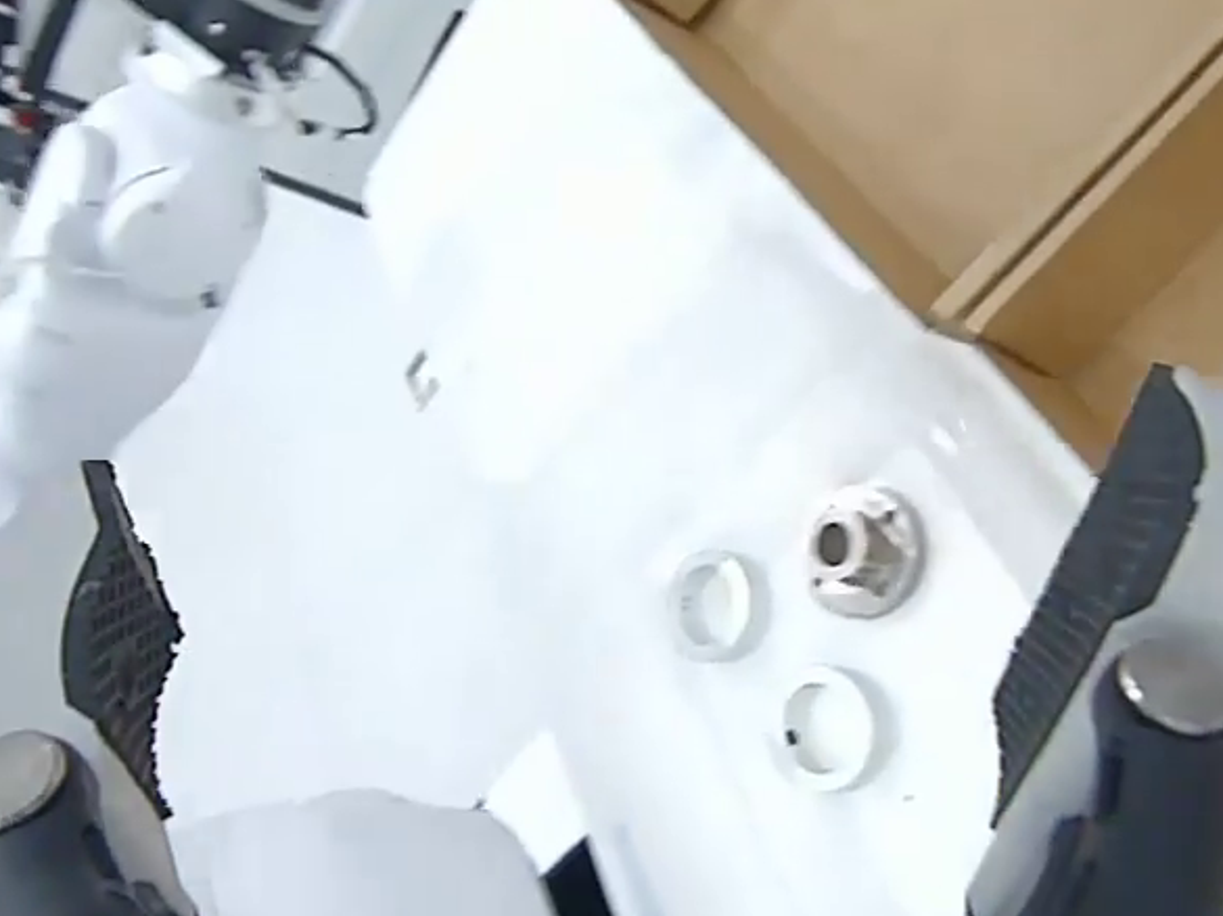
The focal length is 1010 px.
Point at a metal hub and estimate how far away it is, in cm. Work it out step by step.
Pixel: (866, 551)
Edges: (863, 486), (863, 620)
Size in pixels = 620 - 486 = 134 px
Real size ≈ 5.5 cm
Depth = focal length · real size / size in pixels = 1010 · 5.5 / 134 = 41.5 cm
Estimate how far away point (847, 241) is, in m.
0.377
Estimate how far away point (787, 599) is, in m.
0.447
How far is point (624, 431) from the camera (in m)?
0.555
